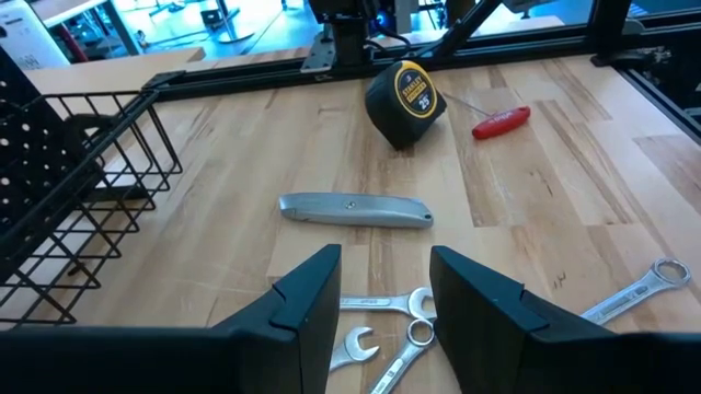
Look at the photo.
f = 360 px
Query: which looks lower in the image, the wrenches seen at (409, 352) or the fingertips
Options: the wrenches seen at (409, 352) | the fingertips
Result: the wrenches seen at (409, 352)
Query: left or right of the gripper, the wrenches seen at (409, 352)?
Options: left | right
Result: right
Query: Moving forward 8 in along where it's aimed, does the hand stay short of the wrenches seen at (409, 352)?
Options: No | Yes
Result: No
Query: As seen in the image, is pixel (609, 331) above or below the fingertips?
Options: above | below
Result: below
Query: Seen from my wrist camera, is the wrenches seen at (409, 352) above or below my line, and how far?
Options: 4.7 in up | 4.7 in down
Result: 4.7 in down
